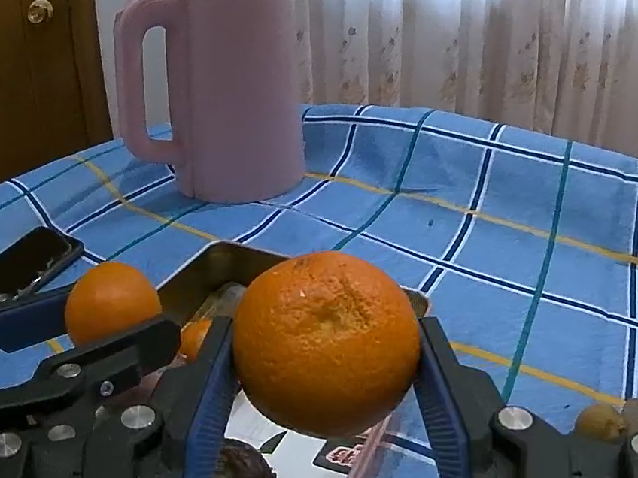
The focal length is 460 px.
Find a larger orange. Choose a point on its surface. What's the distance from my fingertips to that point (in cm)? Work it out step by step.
Where the fingertips would meet: pixel (325, 336), depth ≈ 12.9 cm
Larger orange: pixel (326, 354), depth ≈ 9.3 cm
Ahead = object depth - fingertip depth = 9.3 - 12.9 = -3.6 cm
Right of the fingertips ≈ 0.0 cm
Down from the fingertips ≈ -0.6 cm
Straight-line distance = √(ahead² + right² + down²) = √((-3.6)² + 0.0² + (-0.6)²) = 3.6 cm
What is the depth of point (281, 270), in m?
0.11
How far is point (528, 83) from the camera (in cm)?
131.2
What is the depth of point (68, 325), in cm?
14.5
